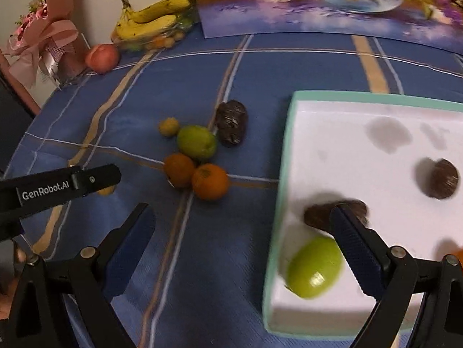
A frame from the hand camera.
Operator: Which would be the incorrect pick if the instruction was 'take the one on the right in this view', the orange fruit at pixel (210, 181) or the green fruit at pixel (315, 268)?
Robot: the orange fruit
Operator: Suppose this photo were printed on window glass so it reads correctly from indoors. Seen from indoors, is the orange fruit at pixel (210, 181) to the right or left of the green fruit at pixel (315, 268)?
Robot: left
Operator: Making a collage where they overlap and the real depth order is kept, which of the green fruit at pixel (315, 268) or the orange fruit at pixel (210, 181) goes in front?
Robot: the green fruit
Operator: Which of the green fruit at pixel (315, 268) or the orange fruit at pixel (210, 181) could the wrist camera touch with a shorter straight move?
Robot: the green fruit
